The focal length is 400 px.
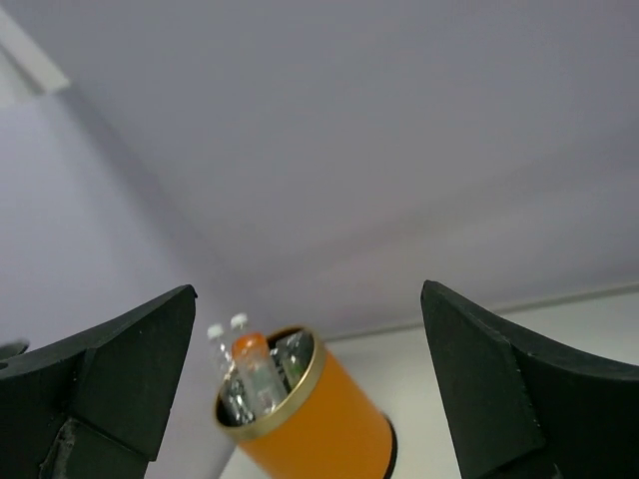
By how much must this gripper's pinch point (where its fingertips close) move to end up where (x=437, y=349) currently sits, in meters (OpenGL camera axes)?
(0.044, -0.016, 0.019)

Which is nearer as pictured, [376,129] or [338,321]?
[376,129]

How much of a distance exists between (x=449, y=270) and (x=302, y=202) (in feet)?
1.19

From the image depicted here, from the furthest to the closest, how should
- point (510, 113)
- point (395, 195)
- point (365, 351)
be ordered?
point (365, 351), point (395, 195), point (510, 113)

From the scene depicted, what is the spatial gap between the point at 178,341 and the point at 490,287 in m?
0.82

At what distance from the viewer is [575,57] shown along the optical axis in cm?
55.7

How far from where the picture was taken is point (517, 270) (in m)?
0.79

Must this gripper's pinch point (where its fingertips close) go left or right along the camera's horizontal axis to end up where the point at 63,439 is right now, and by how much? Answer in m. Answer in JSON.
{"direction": "left", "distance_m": 0.044}

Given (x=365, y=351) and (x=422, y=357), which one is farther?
(x=365, y=351)

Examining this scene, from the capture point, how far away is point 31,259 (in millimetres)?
776

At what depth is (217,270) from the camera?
1.11 metres

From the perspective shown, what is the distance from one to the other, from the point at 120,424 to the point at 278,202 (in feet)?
2.80

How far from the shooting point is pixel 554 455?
0.220 feet

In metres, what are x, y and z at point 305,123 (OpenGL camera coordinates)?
(-0.033, 0.238, -0.787)

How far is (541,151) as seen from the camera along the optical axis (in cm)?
64.7

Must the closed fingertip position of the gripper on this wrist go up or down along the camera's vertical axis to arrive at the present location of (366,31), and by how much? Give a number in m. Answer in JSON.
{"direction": "up", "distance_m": 0.366}

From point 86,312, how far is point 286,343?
455 mm

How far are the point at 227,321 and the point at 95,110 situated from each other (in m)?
0.64

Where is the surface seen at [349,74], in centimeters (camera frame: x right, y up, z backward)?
(5.0, 29.8, -69.6)

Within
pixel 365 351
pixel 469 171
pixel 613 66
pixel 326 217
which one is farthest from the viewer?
pixel 365 351

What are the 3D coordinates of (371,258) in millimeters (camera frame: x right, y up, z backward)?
(118, -39, -926)

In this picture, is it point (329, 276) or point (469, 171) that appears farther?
point (329, 276)

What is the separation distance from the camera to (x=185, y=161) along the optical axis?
38.26 inches

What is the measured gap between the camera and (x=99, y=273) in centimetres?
86.8

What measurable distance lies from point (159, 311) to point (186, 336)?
1.11 inches

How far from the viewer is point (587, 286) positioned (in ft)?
2.48

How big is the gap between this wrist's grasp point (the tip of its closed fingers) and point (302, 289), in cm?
94.5
